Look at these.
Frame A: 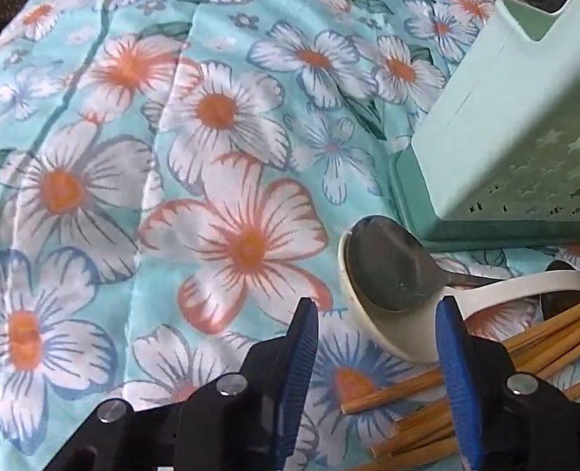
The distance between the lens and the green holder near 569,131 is 4.7 inches.
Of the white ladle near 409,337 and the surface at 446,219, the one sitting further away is the surface at 446,219.
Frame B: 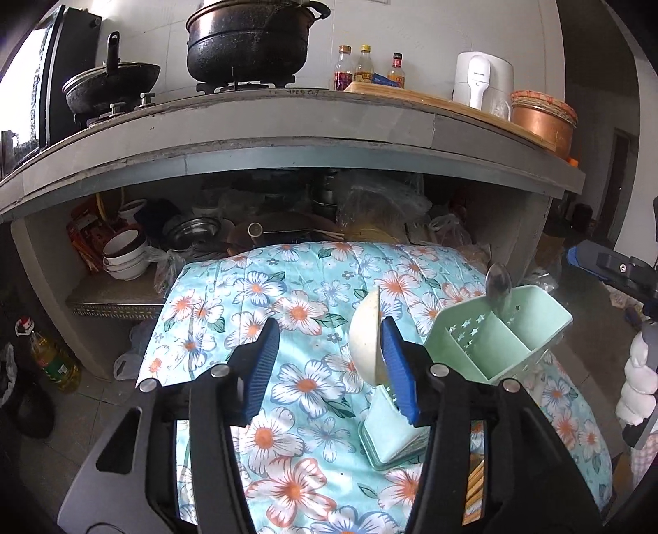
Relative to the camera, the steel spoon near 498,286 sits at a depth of 7.0 inches.
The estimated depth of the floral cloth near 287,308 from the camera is 12.7 inches.
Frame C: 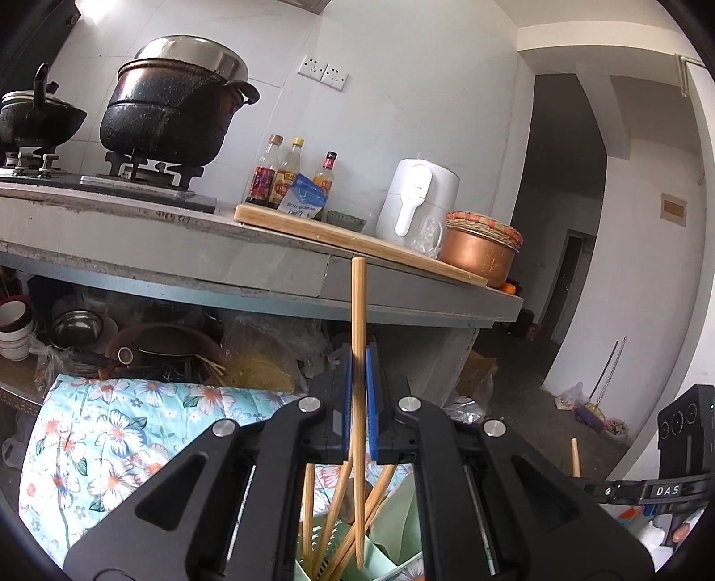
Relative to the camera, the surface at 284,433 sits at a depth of 2.5 inches.
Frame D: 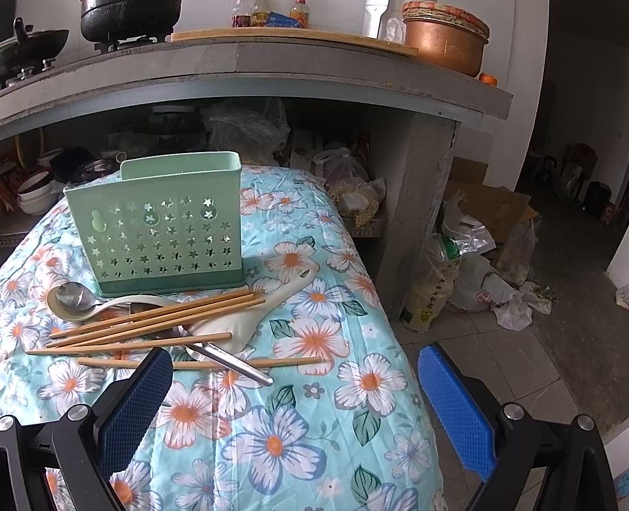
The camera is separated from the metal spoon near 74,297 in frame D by 10.0 inches.
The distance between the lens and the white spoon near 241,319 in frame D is 11.2 inches.
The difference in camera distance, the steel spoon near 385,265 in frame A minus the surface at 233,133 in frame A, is -1.0 inches.
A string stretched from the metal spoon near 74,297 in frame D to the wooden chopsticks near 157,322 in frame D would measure 4.5 inches.
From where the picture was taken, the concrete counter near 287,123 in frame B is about 11.4 inches away.
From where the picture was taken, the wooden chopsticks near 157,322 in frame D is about 10.4 inches away.
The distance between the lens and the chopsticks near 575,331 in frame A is 6.2 inches.
